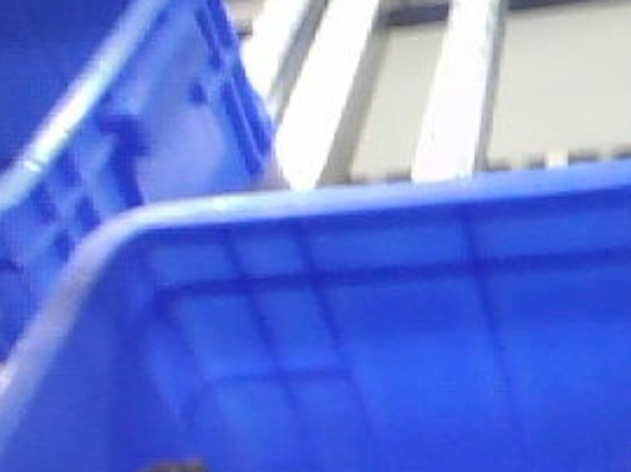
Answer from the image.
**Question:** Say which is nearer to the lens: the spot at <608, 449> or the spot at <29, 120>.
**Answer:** The spot at <608, 449>.

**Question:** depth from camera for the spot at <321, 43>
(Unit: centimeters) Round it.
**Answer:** 89 centimetres.

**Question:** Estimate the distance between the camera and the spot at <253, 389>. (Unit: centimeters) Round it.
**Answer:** 49 centimetres.

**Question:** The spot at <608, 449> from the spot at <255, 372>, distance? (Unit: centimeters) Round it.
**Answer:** 15 centimetres.

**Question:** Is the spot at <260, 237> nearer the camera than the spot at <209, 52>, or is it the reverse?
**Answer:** The spot at <260, 237>.

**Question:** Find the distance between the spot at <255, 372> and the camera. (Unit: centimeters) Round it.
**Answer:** 48 centimetres.

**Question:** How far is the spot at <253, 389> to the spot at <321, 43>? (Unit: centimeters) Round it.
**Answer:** 46 centimetres.

